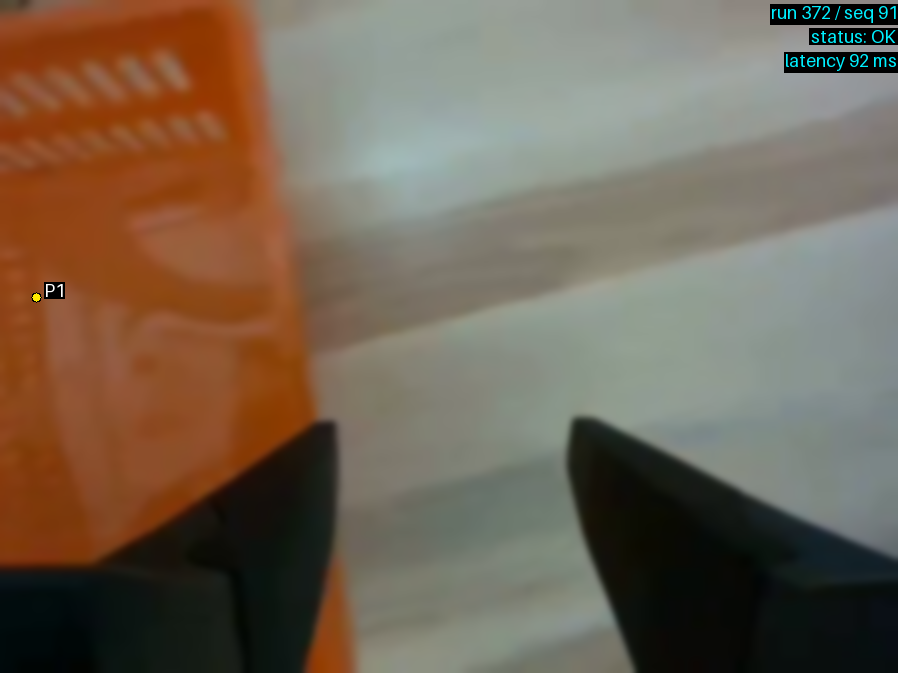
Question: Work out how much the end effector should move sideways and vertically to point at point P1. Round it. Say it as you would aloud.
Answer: left: eleven centimetres and up: one centimetre

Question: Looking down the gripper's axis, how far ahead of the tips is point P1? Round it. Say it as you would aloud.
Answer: seven centimetres

